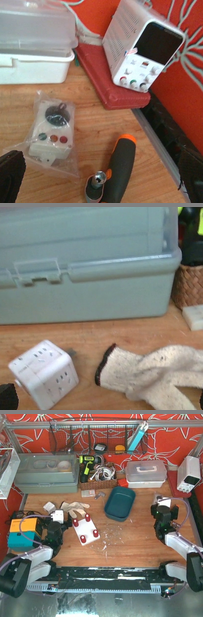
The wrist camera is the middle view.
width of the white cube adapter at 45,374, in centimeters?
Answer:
5.8
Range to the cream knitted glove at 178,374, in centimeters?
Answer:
20.3
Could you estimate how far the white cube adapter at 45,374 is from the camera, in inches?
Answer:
8.3
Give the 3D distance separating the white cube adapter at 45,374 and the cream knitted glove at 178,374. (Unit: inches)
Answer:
5.6
